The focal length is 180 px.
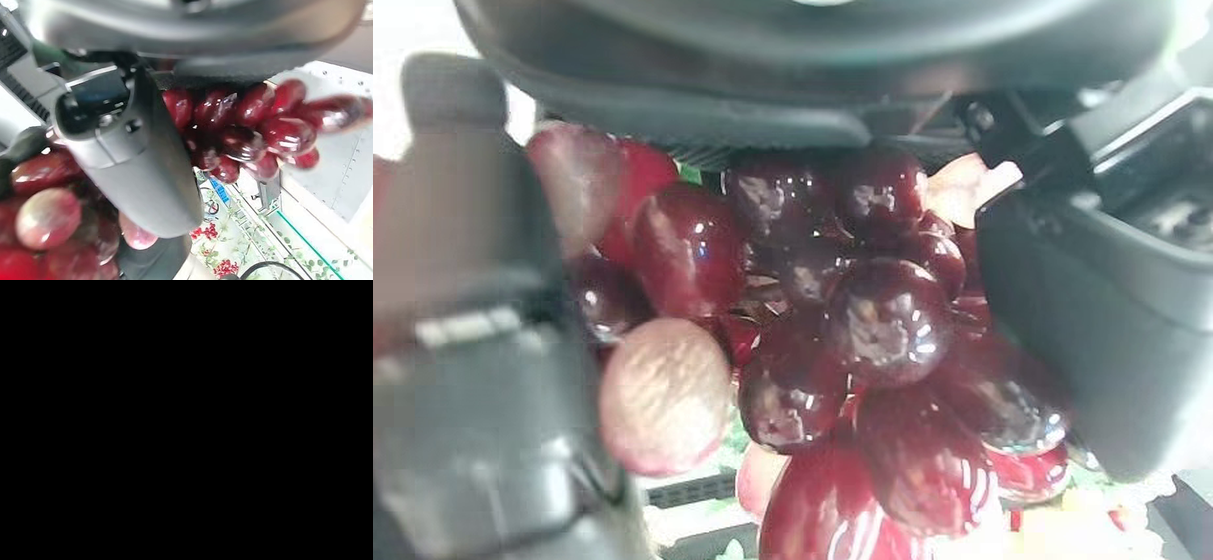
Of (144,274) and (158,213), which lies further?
(144,274)

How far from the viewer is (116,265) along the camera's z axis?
13.4 cm

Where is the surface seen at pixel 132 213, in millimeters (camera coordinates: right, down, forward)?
(-20, 28, 68)

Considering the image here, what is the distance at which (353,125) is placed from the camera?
101 millimetres

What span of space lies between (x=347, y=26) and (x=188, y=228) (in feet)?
0.299

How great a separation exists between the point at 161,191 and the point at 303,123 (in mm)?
79

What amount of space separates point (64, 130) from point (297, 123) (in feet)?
0.326

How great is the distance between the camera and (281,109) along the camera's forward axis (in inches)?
3.85

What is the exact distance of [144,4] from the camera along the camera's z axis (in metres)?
0.042

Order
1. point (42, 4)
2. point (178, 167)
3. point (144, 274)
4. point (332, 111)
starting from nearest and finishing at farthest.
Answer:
point (42, 4) < point (178, 167) < point (332, 111) < point (144, 274)

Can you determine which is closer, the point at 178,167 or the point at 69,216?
the point at 178,167

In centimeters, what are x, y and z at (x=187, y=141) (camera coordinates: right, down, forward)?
(0.0, 0.1, 10.5)

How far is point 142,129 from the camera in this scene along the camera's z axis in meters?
0.052

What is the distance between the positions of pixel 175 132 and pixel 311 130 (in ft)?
0.235

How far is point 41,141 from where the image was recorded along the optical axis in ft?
0.415

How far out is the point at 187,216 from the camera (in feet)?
0.257

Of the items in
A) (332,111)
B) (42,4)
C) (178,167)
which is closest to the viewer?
(42,4)

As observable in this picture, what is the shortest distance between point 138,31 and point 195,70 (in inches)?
0.94

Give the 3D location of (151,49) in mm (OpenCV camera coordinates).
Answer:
(-10, -25, 51)

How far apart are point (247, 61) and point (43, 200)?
0.123 meters

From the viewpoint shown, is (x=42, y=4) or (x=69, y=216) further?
(x=69, y=216)

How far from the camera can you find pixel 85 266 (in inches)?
4.17

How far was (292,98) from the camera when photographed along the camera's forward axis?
9.8 cm
